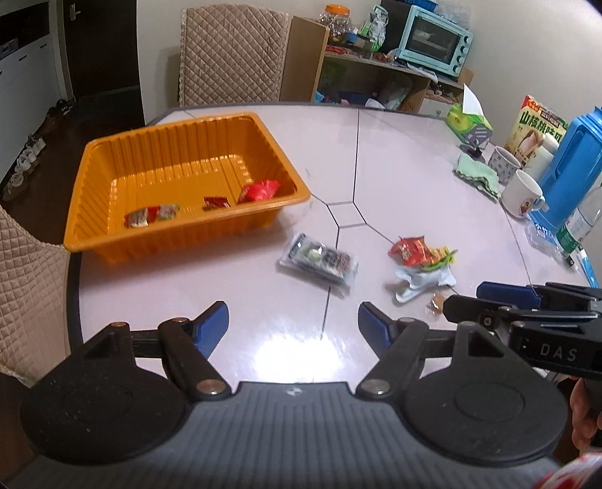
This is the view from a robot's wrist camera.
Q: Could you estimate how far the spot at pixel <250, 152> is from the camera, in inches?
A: 16.4 inches
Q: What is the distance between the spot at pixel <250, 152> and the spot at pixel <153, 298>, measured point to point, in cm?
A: 25.8 centimeters
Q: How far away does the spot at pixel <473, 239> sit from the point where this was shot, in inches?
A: 16.4 inches
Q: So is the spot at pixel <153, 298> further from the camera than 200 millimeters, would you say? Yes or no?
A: yes
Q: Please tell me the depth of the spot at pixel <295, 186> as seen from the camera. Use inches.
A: 12.5 inches
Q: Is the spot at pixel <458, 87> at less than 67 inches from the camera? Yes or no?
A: yes
